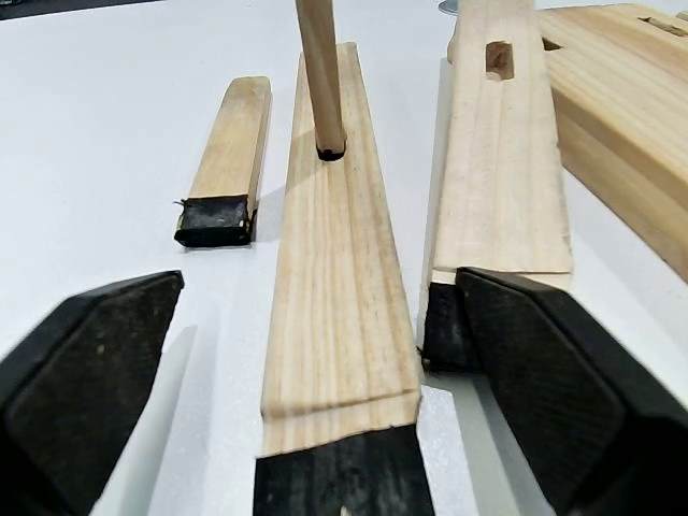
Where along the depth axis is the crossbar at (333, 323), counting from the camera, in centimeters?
9.1 cm
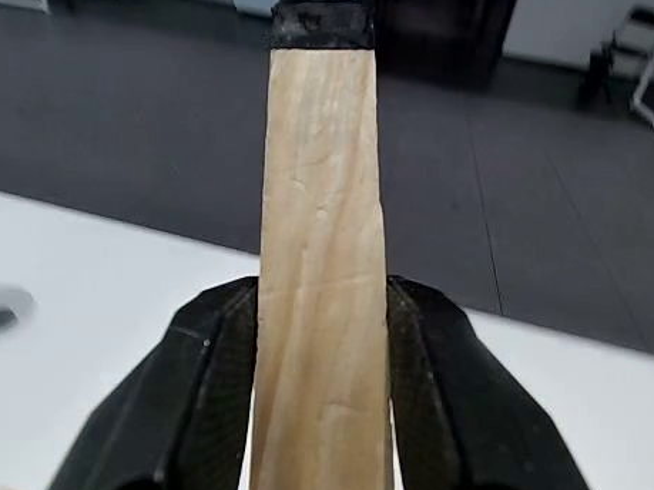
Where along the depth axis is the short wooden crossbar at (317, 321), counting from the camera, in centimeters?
8.9 cm
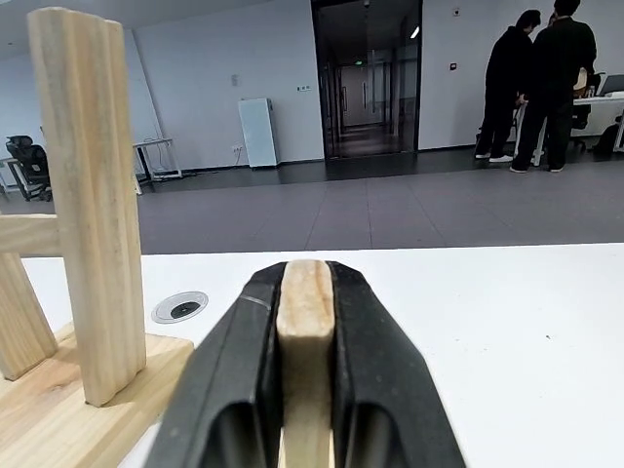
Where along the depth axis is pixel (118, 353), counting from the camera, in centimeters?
17.7 cm
